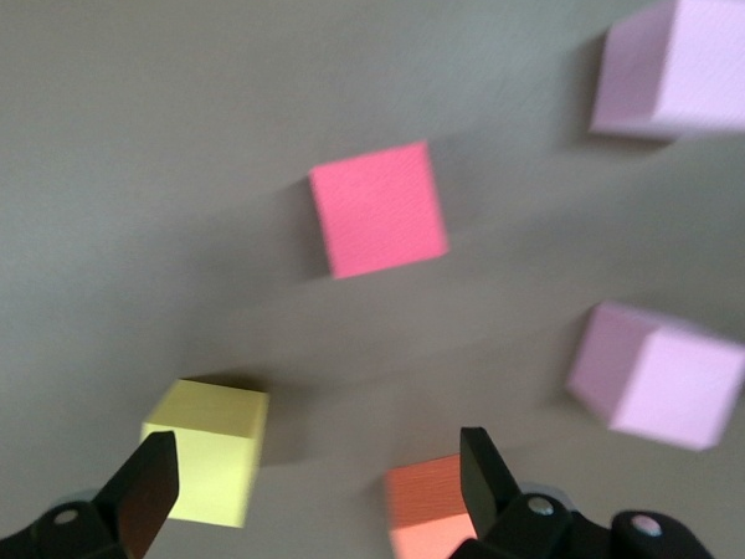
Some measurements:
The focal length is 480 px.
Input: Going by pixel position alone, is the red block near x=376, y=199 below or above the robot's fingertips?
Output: above
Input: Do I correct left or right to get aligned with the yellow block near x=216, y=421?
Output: left
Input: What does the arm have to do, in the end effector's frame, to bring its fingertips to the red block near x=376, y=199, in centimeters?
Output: right 2.5 cm, up 8.2 cm, forward 9.4 cm
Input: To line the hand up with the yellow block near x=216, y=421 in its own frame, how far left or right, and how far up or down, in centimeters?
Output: left 6.8 cm, down 4.9 cm
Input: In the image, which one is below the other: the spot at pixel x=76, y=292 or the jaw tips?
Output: the jaw tips
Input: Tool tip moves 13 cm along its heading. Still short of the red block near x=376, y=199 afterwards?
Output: no
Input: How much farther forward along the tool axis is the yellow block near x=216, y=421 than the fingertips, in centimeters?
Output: 11.8 cm
